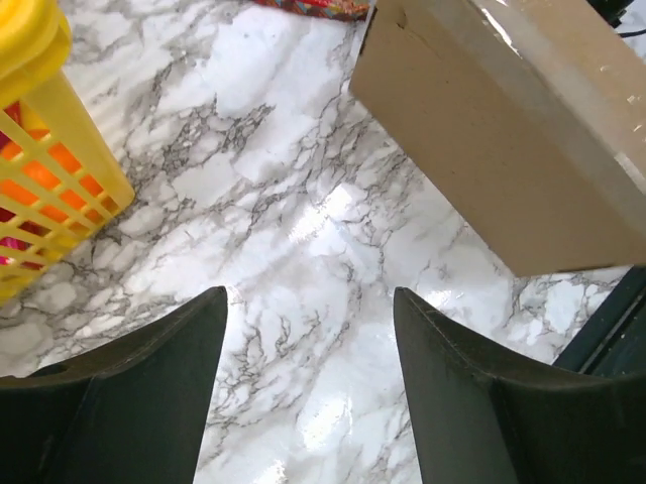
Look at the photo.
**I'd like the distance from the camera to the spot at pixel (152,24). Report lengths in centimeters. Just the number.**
38.8

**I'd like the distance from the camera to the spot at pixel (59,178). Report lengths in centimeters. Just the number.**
22.9

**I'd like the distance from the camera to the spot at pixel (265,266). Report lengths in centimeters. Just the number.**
36.5

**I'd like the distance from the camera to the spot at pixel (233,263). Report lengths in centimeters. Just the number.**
36.1

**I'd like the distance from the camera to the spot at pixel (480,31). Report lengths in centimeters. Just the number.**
22.8

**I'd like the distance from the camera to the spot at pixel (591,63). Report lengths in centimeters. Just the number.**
23.2

